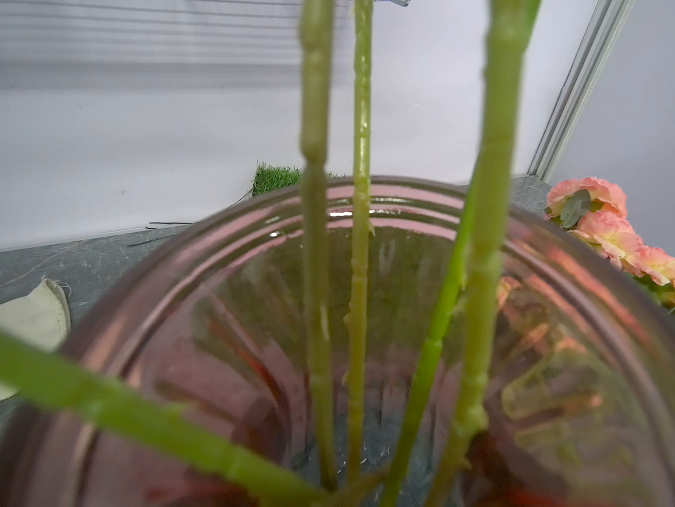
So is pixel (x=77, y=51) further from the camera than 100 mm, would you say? yep
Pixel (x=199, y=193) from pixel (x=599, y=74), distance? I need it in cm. 75.7 cm
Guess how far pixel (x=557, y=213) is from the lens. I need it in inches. 11.8 in
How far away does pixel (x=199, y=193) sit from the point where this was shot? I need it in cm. 46.4 cm
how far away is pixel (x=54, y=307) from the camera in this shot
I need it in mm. 326 mm
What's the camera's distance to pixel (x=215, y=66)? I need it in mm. 393 mm
